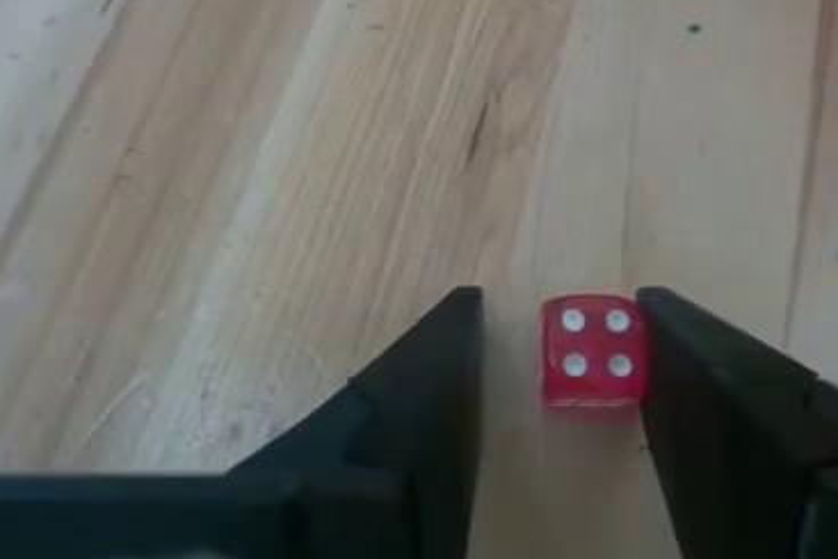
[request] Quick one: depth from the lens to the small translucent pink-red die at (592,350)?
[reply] Its depth is about 9.9 centimeters.
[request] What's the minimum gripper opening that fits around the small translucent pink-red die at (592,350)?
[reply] Just about 1.3 centimeters.
